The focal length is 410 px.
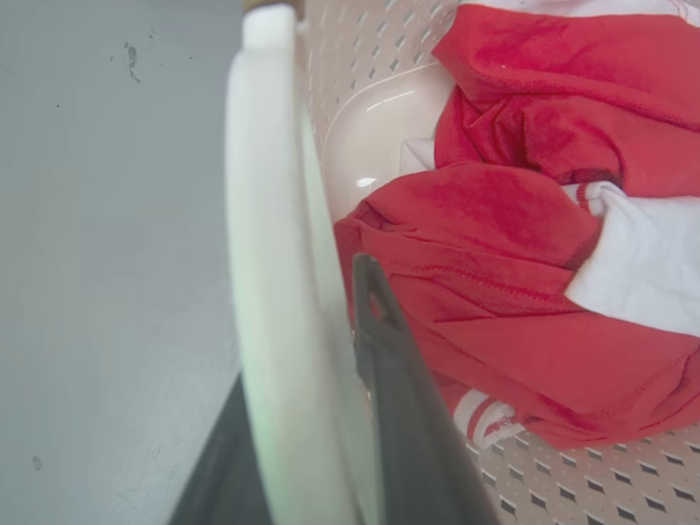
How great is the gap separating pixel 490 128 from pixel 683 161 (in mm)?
89

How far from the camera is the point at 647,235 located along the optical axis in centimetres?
17.4

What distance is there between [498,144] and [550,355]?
0.345 ft

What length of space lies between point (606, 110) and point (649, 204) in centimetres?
4.7

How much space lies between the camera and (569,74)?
0.193 m

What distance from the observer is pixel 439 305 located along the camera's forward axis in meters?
0.195

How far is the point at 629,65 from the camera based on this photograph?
182 mm

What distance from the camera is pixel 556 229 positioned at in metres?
0.177

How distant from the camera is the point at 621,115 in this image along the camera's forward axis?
183mm

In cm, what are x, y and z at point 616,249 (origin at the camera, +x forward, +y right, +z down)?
(17.0, 11.2, -0.6)

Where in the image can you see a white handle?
[264, 163]

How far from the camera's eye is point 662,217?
17.9cm

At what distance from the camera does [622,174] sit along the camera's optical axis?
0.181 metres

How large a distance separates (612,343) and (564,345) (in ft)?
0.067

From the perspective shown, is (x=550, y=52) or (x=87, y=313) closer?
(x=550, y=52)

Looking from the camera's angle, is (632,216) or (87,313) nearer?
(632,216)

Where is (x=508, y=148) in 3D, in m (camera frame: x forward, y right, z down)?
(0.205, 0.080, -0.058)

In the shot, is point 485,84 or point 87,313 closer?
point 485,84
